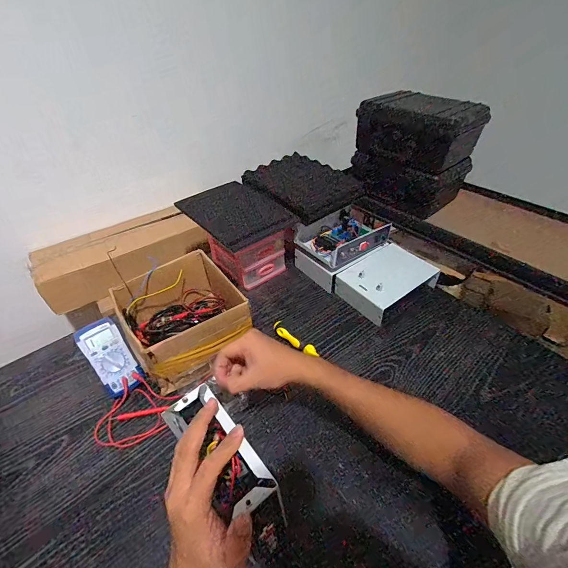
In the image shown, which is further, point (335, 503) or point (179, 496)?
point (335, 503)

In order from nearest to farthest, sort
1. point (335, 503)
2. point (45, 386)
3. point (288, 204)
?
1. point (335, 503)
2. point (45, 386)
3. point (288, 204)

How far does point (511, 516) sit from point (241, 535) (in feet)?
0.838

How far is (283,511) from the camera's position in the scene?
0.465 metres

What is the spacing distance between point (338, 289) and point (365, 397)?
1.082ft

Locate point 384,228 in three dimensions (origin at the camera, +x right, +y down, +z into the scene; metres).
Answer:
(0.251, -0.138, 0.787)

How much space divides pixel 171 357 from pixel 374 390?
336 mm

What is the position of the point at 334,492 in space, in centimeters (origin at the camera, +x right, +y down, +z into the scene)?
(7.6, 31.3, 47.4)

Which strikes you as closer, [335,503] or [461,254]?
[335,503]

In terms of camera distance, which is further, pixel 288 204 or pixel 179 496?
pixel 288 204

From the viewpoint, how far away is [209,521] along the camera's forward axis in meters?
0.293

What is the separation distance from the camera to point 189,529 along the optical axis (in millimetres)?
289

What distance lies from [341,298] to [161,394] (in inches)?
17.05

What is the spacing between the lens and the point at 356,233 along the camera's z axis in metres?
0.798

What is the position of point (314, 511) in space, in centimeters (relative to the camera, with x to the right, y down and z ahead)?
(4.5, 33.4, 46.4)

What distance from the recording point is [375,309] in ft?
2.222

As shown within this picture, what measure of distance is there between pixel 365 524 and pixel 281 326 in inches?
14.02

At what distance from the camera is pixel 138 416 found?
0.552 metres

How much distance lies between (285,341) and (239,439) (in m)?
0.337

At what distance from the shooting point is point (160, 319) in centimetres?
67.7

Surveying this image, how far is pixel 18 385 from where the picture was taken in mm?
601

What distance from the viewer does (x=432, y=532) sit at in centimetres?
41.2

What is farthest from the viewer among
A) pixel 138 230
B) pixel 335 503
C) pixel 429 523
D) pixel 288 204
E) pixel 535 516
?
pixel 138 230
